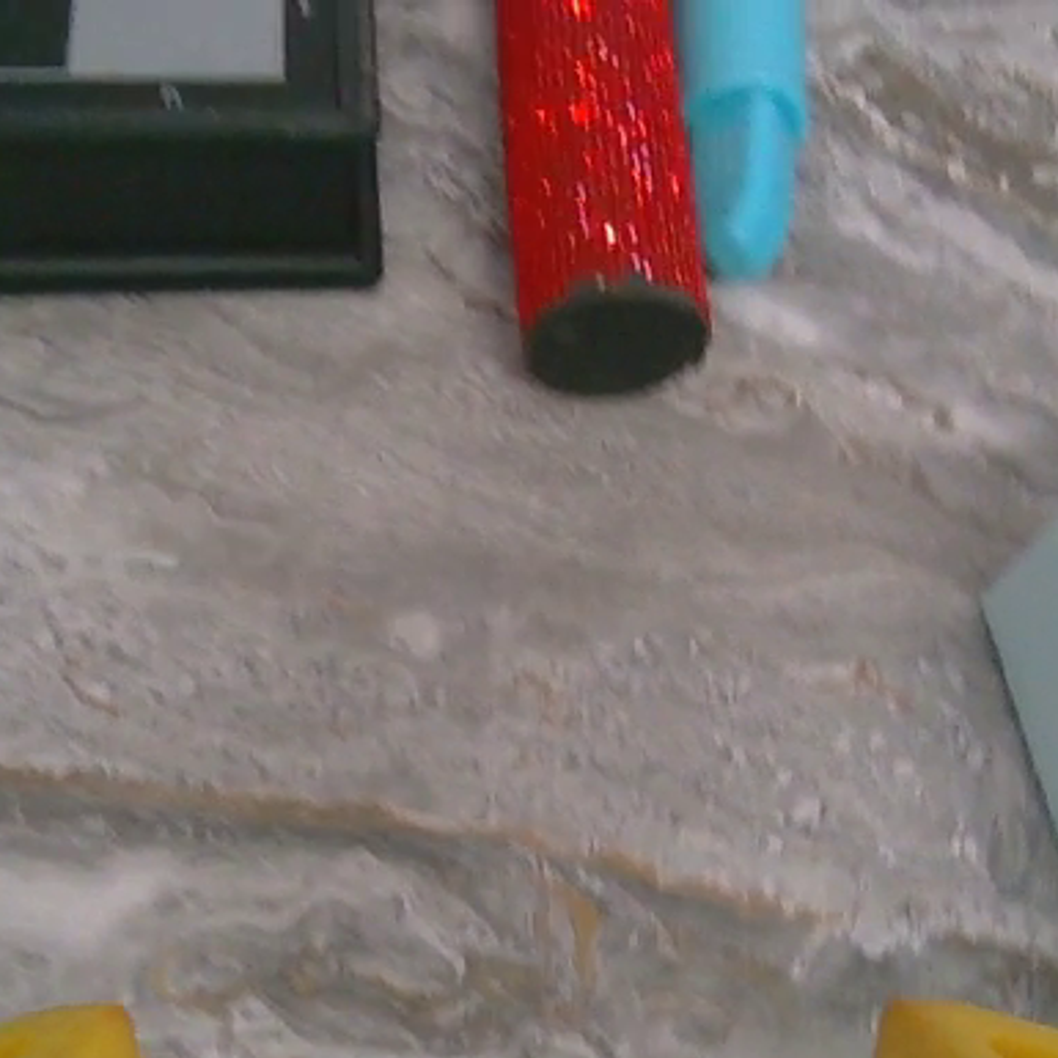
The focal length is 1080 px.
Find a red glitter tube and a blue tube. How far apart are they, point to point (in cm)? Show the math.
Red glitter tube: pixel (605, 234), depth ≈ 21.0 cm
Blue tube: pixel (740, 48), depth ≈ 24.0 cm
Difference across the image ≈ 6.4 cm
Depth difference = 24.0 − 21.0 = 3.0 cm
Total distance = √(difference across the image² + depth difference²) = √(6.4² + 3.0²) = 7.1 cm
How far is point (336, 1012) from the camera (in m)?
0.188
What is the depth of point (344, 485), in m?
0.226
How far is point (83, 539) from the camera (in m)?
0.216
